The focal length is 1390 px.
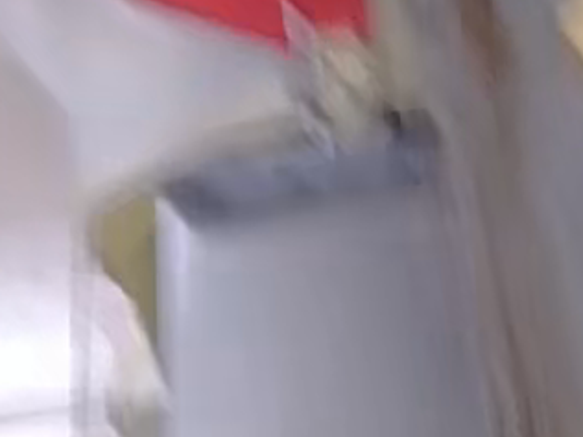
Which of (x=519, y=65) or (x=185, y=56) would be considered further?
(x=185, y=56)

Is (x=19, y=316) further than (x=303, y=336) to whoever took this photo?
Yes

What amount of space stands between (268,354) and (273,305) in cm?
3.0

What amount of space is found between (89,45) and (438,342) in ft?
1.301

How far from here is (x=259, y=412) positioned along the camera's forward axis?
0.770 metres

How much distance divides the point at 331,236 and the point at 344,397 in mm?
91

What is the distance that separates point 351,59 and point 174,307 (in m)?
0.168

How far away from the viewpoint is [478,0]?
52.6 cm

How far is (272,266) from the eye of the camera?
29.21 inches

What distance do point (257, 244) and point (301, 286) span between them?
3.2cm

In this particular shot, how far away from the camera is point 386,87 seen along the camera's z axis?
765mm

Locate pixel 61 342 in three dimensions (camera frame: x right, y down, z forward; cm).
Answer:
(-30.8, 16.7, 189.6)

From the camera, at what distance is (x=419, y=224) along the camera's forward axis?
2.294 ft

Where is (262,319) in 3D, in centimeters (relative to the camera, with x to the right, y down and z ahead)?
(-1.5, 5.5, 75.5)

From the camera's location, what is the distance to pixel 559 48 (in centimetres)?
52.3

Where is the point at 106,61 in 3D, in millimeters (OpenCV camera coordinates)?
(-127, -108, 978)

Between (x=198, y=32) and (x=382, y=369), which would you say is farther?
(x=198, y=32)

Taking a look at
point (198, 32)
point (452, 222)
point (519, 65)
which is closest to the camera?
point (519, 65)

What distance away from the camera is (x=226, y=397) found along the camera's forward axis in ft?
2.545

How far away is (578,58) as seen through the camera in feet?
1.718

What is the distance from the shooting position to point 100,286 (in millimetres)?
1792

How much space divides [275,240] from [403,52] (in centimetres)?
12.2

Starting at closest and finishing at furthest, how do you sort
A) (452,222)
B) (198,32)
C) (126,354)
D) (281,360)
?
(452,222), (281,360), (198,32), (126,354)
